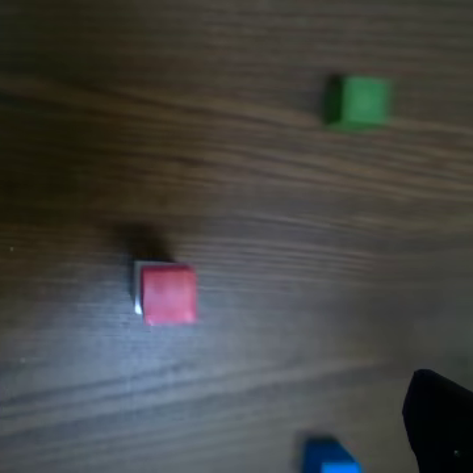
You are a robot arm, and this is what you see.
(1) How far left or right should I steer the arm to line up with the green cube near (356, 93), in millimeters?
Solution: right: 80
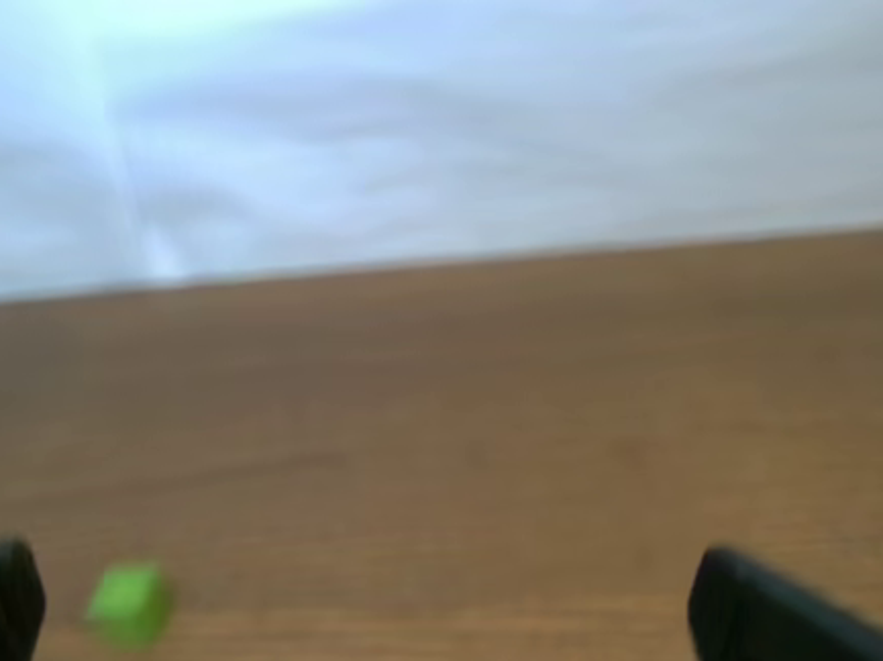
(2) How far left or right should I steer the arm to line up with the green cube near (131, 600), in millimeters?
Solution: left: 112
